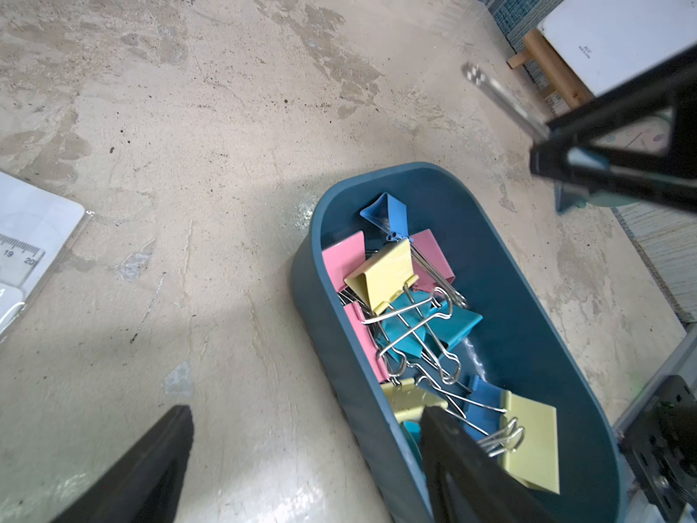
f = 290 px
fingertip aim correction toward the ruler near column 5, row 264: 0.151 m left / 0.020 m up
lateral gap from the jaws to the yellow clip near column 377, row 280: 0.044 m right
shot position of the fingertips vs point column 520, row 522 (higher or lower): higher
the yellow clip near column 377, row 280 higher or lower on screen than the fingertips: higher
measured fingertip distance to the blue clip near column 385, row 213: 0.152 m
